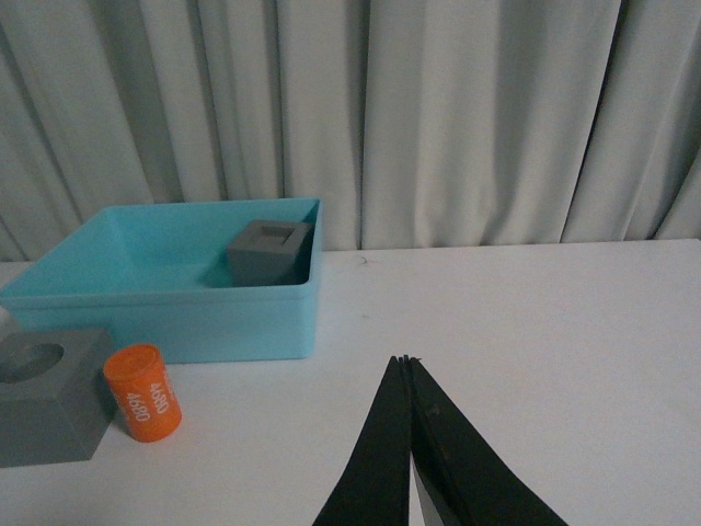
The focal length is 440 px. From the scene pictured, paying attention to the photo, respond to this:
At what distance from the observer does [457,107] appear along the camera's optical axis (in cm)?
58.0

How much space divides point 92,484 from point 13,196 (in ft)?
1.606

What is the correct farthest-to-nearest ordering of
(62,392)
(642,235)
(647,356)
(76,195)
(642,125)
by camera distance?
(642,235), (76,195), (642,125), (647,356), (62,392)

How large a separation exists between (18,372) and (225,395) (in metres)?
0.182

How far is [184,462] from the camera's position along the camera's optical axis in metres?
0.379

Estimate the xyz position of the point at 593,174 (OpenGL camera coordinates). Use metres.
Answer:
(0.346, 0.134, -0.619)

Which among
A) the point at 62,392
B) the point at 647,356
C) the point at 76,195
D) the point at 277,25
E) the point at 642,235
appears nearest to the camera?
the point at 62,392

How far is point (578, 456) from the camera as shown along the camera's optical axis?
0.375 metres

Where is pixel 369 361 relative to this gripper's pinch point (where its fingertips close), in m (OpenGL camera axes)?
(0.013, -0.080, -0.382)

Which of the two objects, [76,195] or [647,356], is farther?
[76,195]

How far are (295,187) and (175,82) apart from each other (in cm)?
20.3

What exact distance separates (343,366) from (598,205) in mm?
464

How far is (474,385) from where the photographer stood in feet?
1.475

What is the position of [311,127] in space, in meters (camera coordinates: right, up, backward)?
(-0.053, 0.189, -0.586)

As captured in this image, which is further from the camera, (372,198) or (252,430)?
(372,198)

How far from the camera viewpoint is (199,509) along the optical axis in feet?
1.125

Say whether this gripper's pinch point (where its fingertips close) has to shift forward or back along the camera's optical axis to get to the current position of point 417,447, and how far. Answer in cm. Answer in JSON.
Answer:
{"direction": "back", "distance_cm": 1.9}

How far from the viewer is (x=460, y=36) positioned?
52.9cm

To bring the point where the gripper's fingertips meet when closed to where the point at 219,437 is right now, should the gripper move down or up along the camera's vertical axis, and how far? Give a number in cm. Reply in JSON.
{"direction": "down", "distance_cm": 13.4}

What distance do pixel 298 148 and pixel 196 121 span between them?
5.50 inches

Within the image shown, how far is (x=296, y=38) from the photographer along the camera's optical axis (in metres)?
0.519

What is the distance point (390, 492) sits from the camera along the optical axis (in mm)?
62

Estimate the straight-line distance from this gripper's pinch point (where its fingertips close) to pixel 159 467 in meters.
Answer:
0.360

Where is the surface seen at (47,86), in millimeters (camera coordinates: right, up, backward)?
(-380, 228, -541)

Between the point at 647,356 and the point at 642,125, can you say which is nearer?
the point at 647,356

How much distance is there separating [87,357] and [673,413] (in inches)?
21.33

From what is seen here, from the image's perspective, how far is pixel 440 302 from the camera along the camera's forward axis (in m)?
0.572
